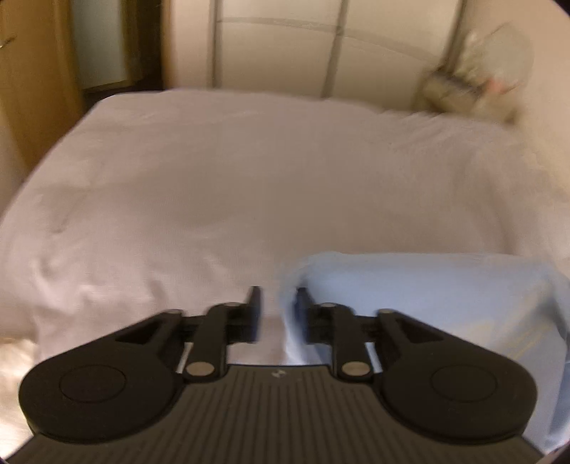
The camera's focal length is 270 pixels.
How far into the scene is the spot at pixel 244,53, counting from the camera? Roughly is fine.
60 inches
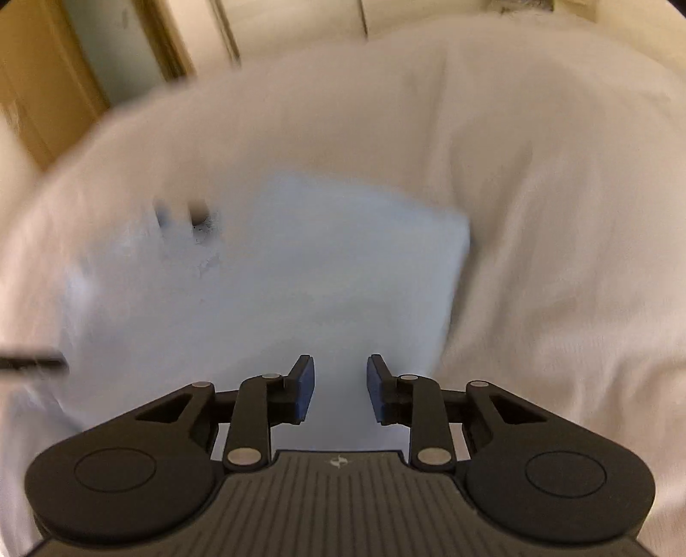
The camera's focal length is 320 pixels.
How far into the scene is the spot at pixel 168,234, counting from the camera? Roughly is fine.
11 inches
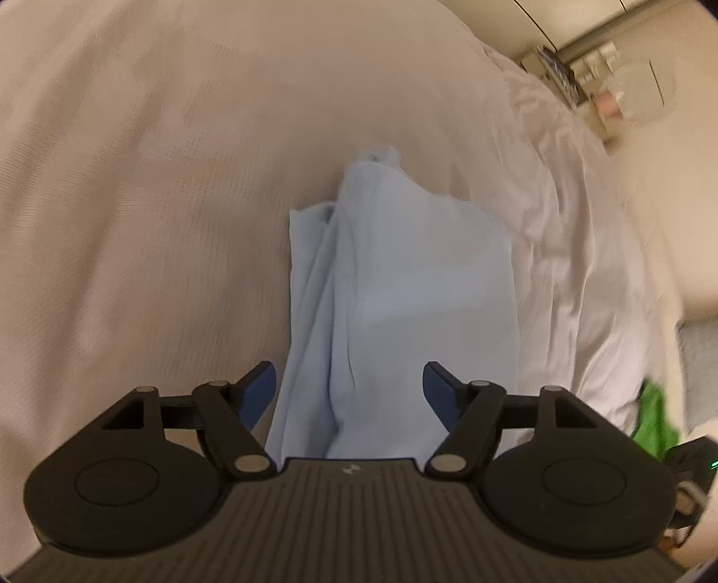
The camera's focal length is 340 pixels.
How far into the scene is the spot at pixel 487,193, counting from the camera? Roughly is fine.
15 inches
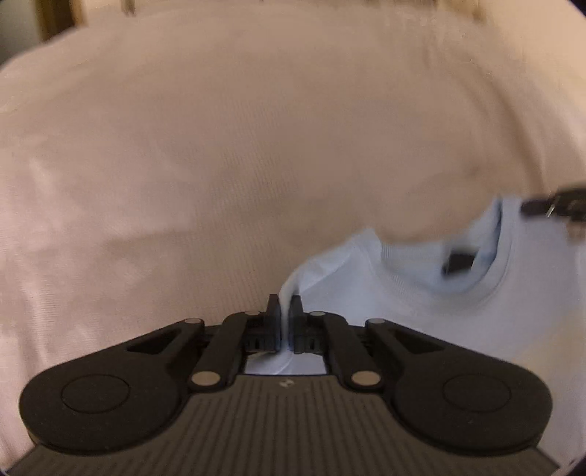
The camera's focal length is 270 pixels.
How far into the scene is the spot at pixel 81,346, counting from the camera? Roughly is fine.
6 inches
